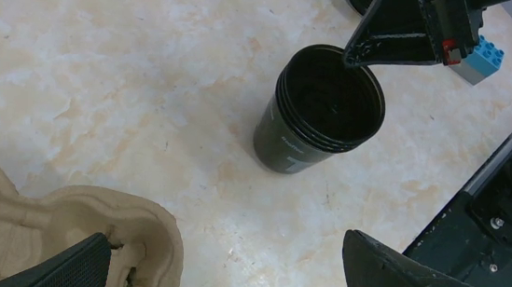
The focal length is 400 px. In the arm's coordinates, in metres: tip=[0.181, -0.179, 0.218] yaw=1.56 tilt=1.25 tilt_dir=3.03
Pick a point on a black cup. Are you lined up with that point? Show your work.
Black cup: at (333, 104)
Going straight down, the gripper lands at: (172, 285)
Offset right in the picture ≈ 0.136 m
Offset up in the picture ≈ 0.162 m
Picture right, in the arm's axes = (cos(yaw), sin(yaw)) = (cos(1.56), sin(1.56)) = (0.011, 1.000)
Picture up, in the arm's axes = (-sin(yaw), cos(yaw)) = (-1.000, 0.011)
Move = offset right * picture right + offset up * picture up = 0.136 * (0.011, 1.000) + 0.162 * (-1.000, 0.011) = (-0.161, 0.138) m
New position = tip + move = (0.181, -0.179) + (-0.161, 0.138) = (0.020, -0.041) m
Length of the move = sqrt((-0.161)^2 + 0.138^2) = 0.212 m
Lined up (within 0.02 m)? 0.212 >= 0.02, so no
